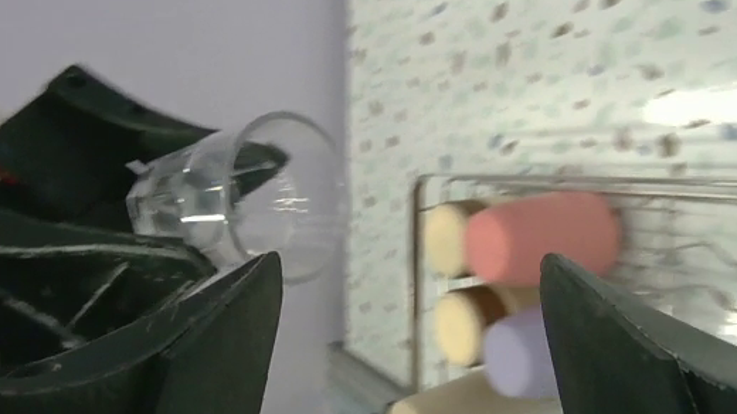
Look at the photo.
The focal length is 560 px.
**What's the straight-line gap from fingertip to the dish rack located at (518, 185)?**
42.6 cm

